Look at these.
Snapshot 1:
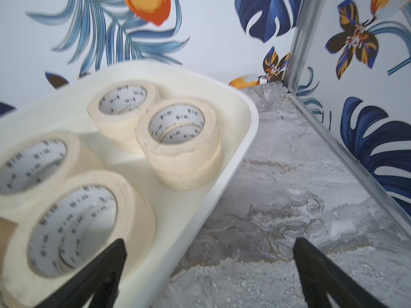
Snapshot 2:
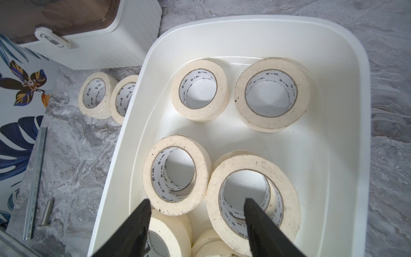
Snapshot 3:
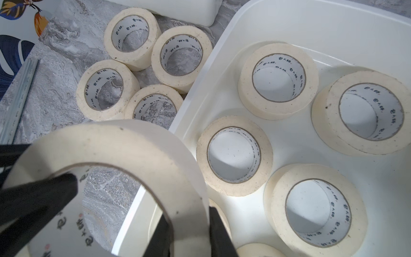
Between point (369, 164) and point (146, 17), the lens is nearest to point (369, 164).
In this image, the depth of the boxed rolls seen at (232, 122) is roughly 267 mm.
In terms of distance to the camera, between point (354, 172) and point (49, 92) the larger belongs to point (49, 92).
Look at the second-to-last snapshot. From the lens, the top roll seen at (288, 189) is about 180 mm away.
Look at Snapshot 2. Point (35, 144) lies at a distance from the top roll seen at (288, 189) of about 693 mm.
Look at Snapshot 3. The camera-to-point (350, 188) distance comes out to 240 mm.
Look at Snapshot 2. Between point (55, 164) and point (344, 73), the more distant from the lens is point (55, 164).
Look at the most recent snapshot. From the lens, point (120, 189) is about 283 mm away.
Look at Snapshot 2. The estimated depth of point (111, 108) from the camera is 352 mm.
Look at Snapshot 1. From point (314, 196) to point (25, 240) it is 327 mm.
